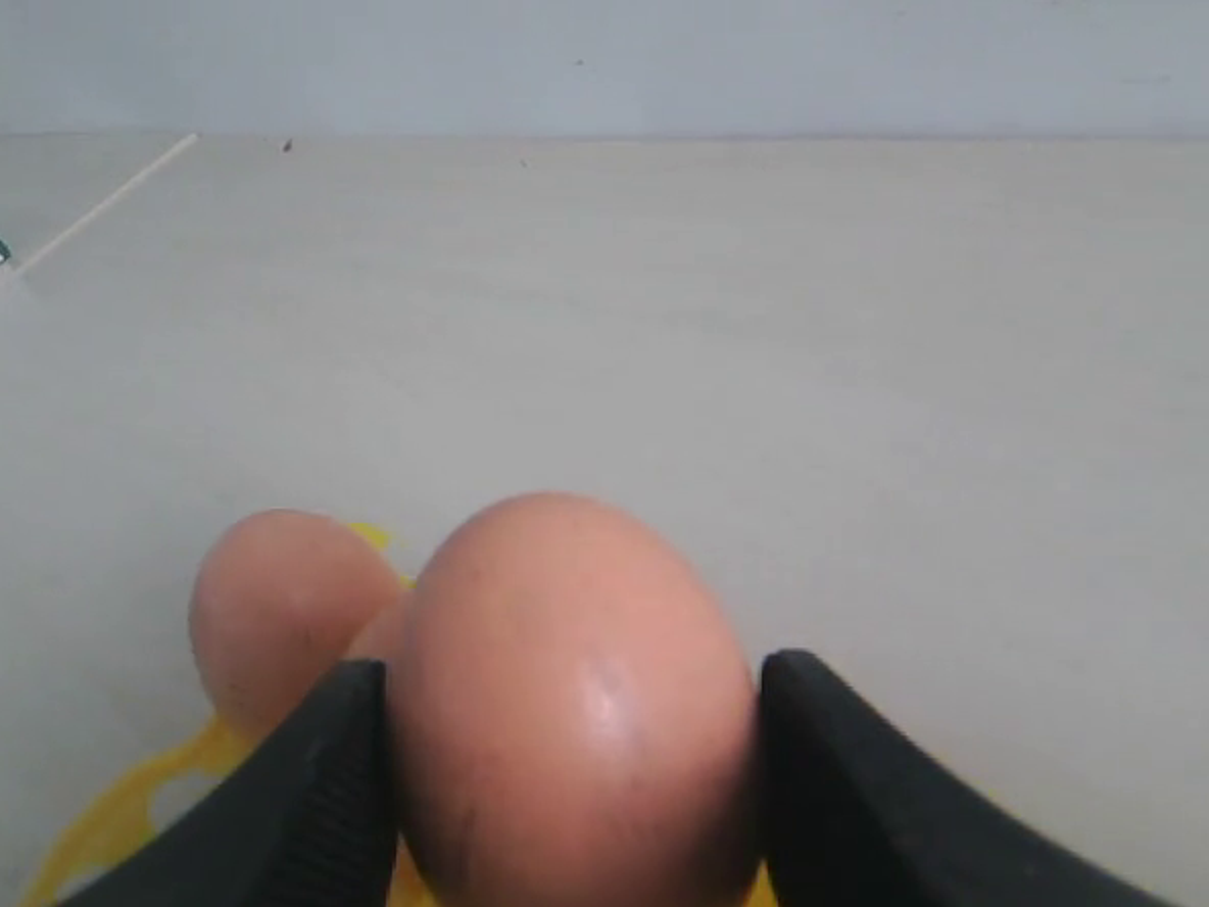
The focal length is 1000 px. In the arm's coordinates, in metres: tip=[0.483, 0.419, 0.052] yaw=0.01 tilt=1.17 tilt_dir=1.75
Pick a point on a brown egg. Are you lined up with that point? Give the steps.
Brown egg: at (570, 685)
Where the gripper would land, going straight down: (573, 733)
Gap right in the picture ≈ 0.007 m
Gap up in the picture ≈ -0.008 m (measured in the arm's xy plane; from this camera angle, the point appears above the landing spot)
Picture right, in the arm's axes = (cos(yaw), sin(yaw)) = (cos(0.01), sin(0.01)) = (1.000, 0.010)
Picture up, in the arm's axes = (-sin(yaw), cos(yaw)) = (-0.010, 1.000)
Move = gap right × picture right + gap up × picture up = 0.007 × (1.000, 0.010) + (-0.008) × (-0.010, 1.000) = (0.007, -0.008) m
Goal = tip + move = (0.483, 0.419) + (0.007, -0.008) = (0.490, 0.411) m
Length of the move = √(0.007² + (-0.008)²) = 0.011 m
Lined up (within 0.02 m)? 0.011 < 0.02, so yes
